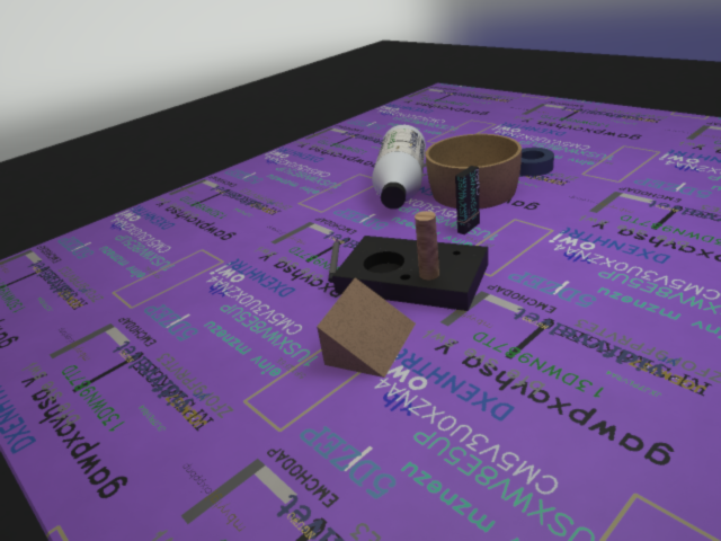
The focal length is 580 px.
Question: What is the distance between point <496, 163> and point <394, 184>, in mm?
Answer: ~120 mm

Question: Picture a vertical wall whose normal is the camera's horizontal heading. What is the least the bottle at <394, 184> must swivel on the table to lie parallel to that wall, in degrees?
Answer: ~82 deg

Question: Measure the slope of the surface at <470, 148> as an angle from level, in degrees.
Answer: ~87 deg

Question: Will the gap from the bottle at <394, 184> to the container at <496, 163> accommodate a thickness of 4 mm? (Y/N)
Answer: Y

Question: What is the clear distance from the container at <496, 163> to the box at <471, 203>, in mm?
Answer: ~27 mm

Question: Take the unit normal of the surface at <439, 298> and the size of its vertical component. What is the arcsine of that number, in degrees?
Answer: ~0 deg

